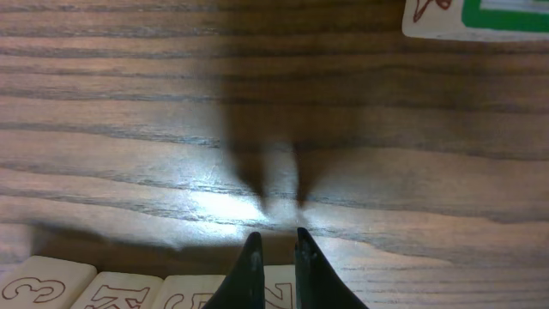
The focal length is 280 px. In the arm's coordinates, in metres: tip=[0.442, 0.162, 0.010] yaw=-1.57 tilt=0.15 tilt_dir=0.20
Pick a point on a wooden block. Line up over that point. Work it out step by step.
Wooden block: at (489, 21)
Spot straight below the gripper: (272, 229)
Error right in the image: about 0.047 m
Error up in the image: about 0.071 m
Image right, in the arm's axes = (cos(yaw), sin(yaw)) = (cos(-1.57), sin(-1.57)) = (0.001, -1.000)
Image up, in the arm's axes = (-sin(yaw), cos(yaw)) = (1.000, 0.001)
Move = error right * image right + error up * image up = 0.047 * (0.001, -1.000) + 0.071 * (1.000, 0.001) = (0.071, -0.047) m
Target = tip + move = (0.442, 0.162) + (0.071, -0.047) = (0.513, 0.115) m
Length of the move = sqrt(0.071^2 + (-0.047)^2) = 0.085 m
Lined up to begin with (within 0.02 m)? 0.085 >= 0.02, so no
